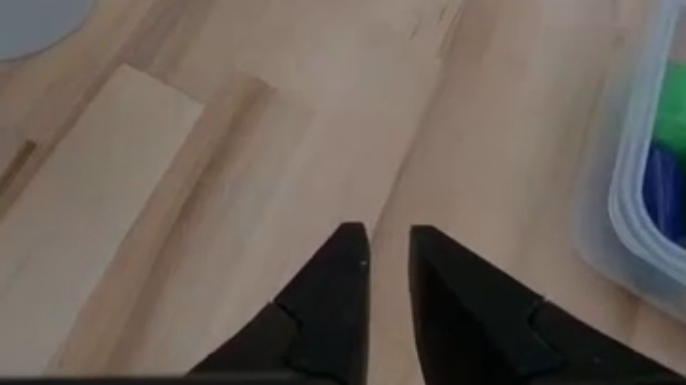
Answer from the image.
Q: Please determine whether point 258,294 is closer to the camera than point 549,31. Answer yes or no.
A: Yes.
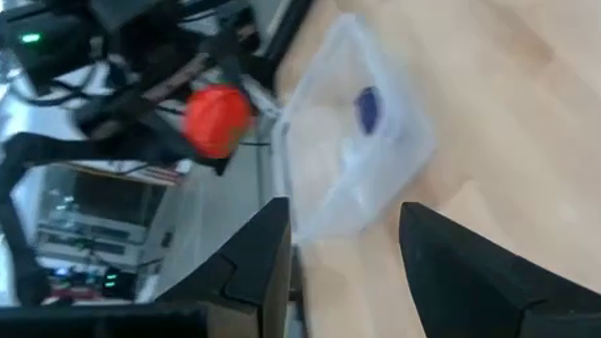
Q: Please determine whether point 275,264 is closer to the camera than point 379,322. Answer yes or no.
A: Yes.
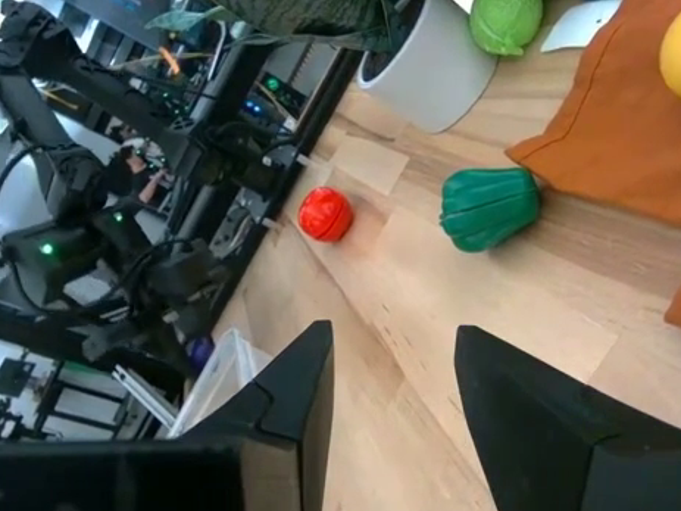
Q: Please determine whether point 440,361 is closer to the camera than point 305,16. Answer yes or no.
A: Yes.
